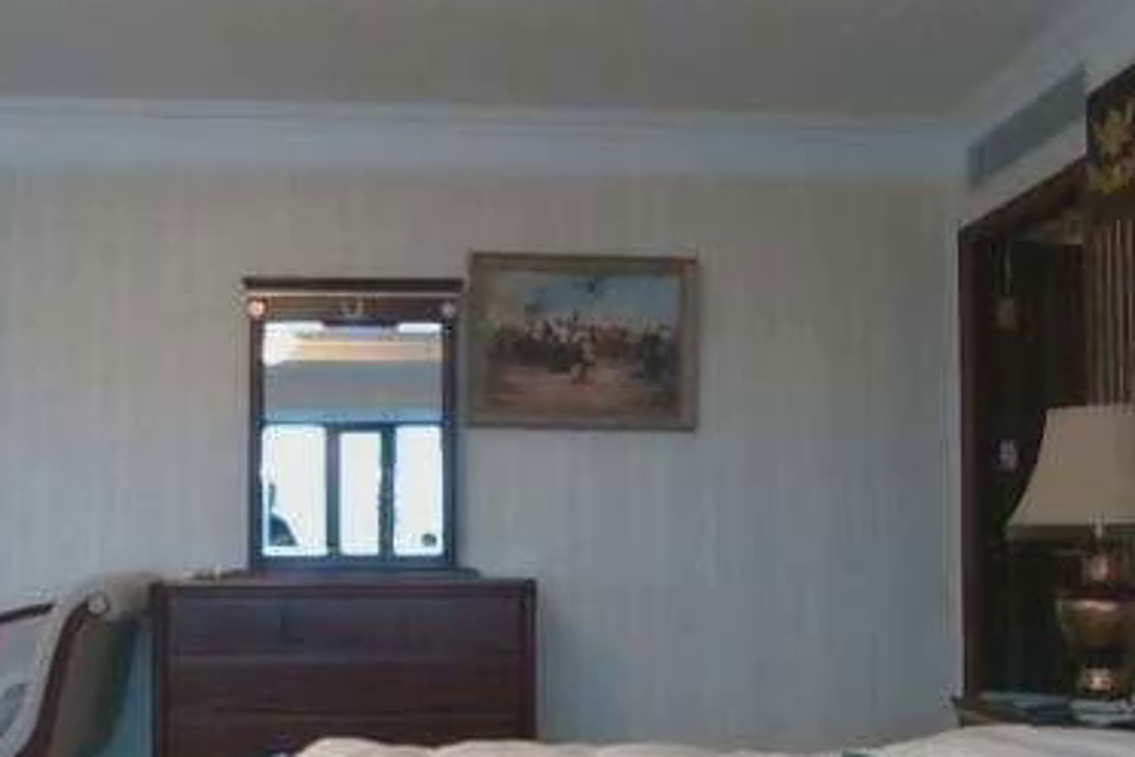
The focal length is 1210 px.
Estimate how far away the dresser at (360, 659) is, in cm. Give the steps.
True span ≈ 114.0 cm
Edges: (155, 674), (532, 647)
Span in pixels = √((532 − 155)² + (674 − 647)²) = 378 px
Distance = focal length × true span / span in pixels = 1210 × 114.0 / 378 = 364.9 cm
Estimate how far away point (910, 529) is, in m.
4.29
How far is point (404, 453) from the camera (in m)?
4.14
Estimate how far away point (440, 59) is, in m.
3.77
